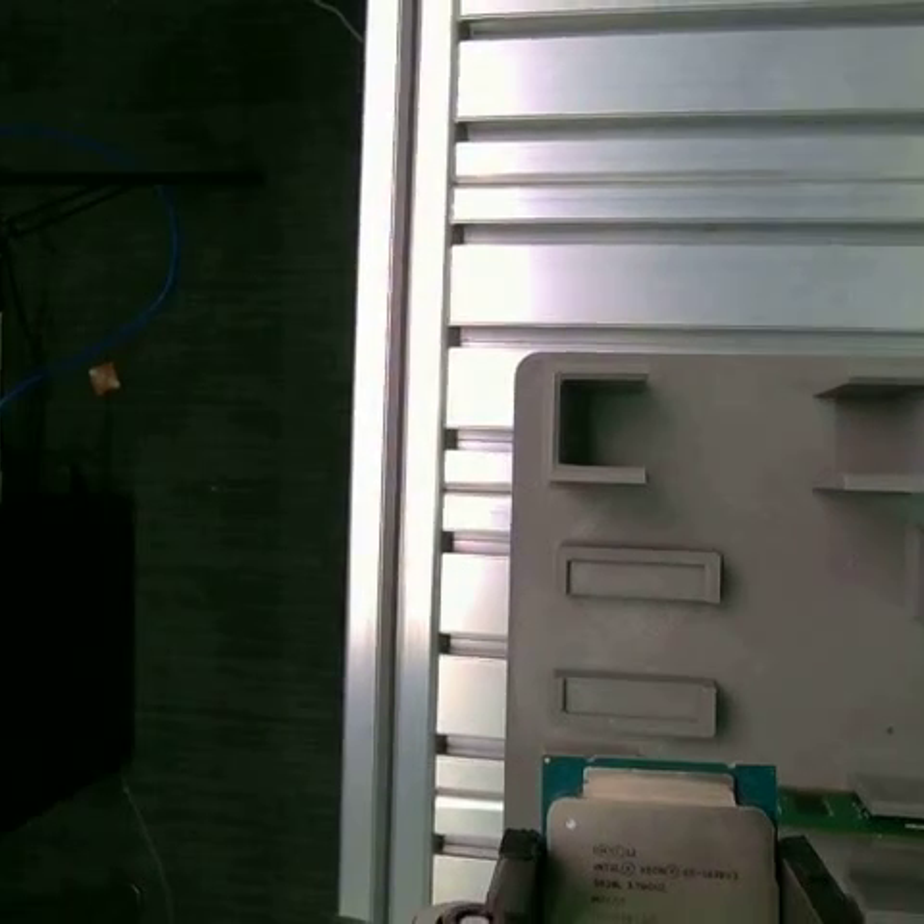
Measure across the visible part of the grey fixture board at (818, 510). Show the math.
True span: about 15.3 cm
Edges: (813, 786), (821, 359)
Span in pixels = sqrt((821 - 813)^2 + (786 - 359)^2) = 427 px
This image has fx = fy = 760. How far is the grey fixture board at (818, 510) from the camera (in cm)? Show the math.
Depth = focal length * true span / span in pixels = 760 * 15.3 / 427 = 27.2 cm
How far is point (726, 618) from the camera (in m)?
0.274
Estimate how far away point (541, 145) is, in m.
0.289
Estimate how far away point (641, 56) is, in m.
0.283
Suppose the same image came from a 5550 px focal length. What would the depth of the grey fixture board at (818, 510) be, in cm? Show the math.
Depth = focal length * true span / span in pixels = 5550 * 15.3 / 427 = 198.9 cm
